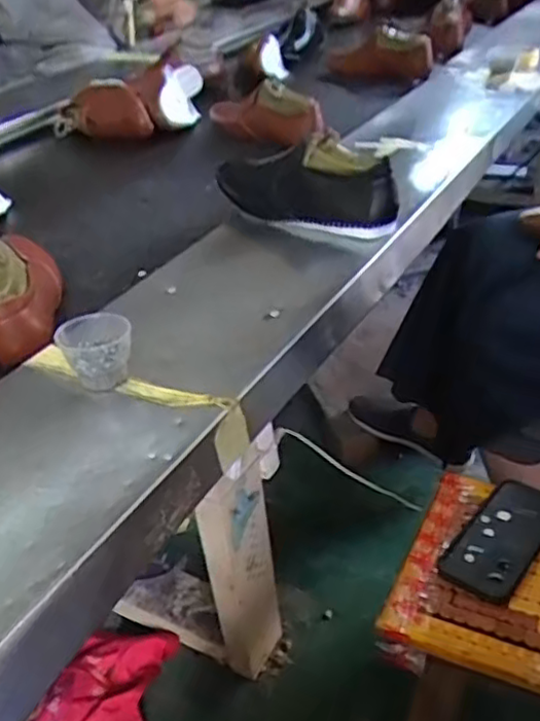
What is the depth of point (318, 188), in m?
0.83
